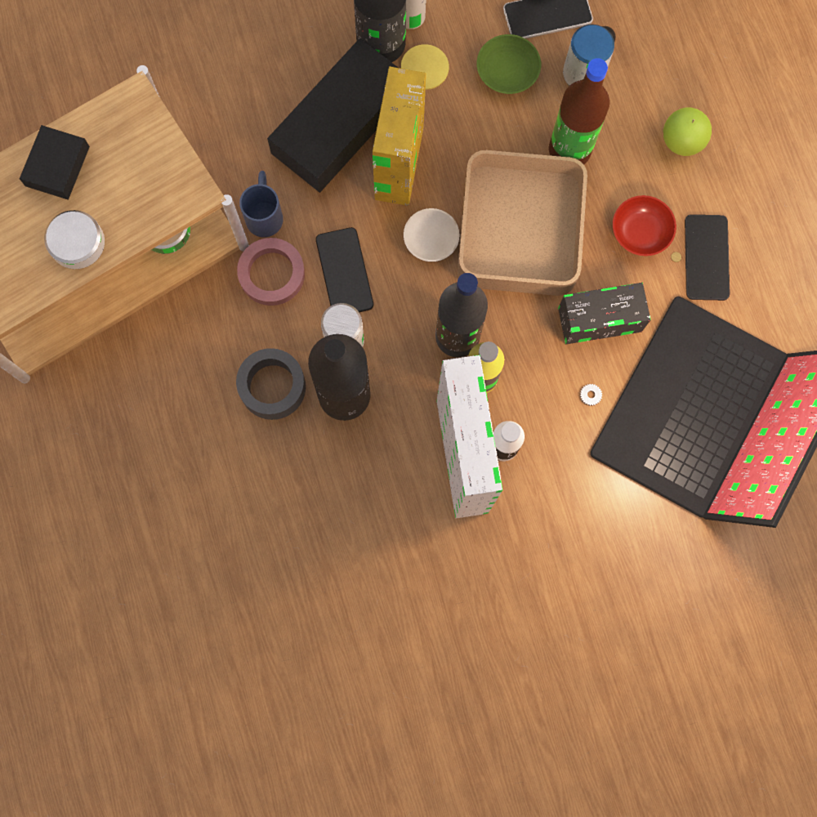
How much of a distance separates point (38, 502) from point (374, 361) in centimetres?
60.3

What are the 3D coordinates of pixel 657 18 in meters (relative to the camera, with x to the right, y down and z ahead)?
(0.448, -0.703, 2.184)

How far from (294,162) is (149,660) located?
2.829 feet

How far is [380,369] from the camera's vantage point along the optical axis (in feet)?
6.724

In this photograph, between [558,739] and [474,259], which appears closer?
[558,739]

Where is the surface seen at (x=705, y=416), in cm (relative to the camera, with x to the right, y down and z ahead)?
(49.6, 1.3, 202.5)

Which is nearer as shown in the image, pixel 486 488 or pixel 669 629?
pixel 486 488

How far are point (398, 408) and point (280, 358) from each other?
0.703 feet

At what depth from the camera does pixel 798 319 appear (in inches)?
81.62

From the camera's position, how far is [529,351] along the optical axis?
205.8cm

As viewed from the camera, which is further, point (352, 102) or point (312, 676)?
point (352, 102)

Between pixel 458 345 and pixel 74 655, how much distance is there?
797mm

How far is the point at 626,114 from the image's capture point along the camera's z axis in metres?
2.146

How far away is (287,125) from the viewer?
2.065m

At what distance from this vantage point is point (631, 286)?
2001 millimetres

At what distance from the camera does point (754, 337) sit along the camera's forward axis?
2054 millimetres

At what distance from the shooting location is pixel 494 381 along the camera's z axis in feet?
6.490
